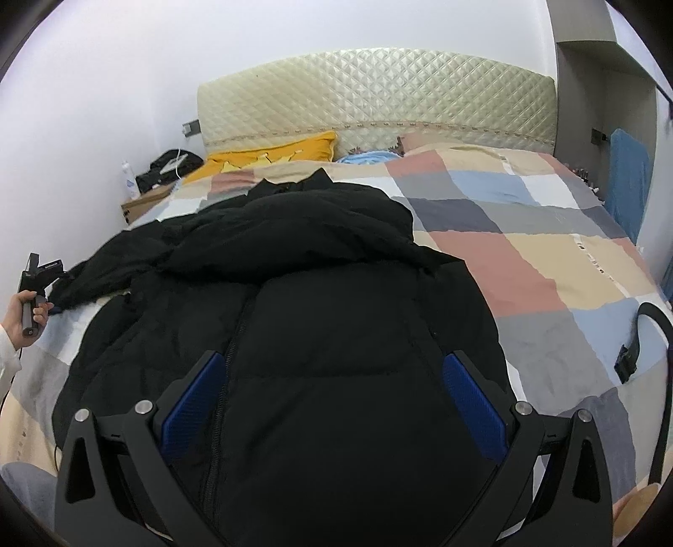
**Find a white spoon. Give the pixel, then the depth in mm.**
No white spoon in view, so I can't say.

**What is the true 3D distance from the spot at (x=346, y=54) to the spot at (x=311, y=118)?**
About 338 millimeters

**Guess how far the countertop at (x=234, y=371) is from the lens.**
I can't tell, because I don't see any countertop.

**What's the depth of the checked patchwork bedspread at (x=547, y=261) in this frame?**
About 377 millimeters

